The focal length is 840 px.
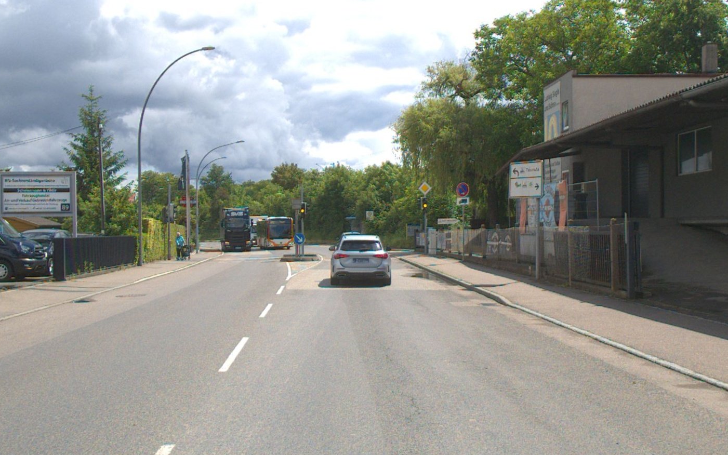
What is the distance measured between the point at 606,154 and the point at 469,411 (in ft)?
94.3

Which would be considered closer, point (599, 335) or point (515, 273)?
point (599, 335)

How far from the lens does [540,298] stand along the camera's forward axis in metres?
19.0

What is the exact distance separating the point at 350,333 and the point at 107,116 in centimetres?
3810

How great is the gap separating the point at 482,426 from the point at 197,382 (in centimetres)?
318

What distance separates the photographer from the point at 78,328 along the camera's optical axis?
583 inches

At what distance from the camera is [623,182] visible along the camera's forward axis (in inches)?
1280

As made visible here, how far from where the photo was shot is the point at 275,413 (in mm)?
7127

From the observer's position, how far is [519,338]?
12751 millimetres

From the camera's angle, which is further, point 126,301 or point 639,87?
point 639,87

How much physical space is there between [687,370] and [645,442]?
362 cm

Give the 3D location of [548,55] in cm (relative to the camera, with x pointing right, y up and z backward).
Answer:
(1097, 973, -4995)

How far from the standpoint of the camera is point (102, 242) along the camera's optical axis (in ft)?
107

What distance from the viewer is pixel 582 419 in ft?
23.5

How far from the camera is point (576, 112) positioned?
38970 mm

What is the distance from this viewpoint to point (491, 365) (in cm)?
1009

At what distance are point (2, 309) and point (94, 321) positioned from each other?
4425 millimetres

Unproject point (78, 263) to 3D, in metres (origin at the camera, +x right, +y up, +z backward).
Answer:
(-9.91, -1.18, -29.08)

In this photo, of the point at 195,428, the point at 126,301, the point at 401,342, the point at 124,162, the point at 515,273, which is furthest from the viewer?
the point at 124,162

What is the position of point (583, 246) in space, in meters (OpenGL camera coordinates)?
(5.39, -0.44, -20.61)

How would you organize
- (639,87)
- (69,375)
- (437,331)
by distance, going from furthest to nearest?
(639,87), (437,331), (69,375)

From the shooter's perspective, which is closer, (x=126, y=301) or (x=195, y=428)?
(x=195, y=428)

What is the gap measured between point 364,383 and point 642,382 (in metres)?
3.02
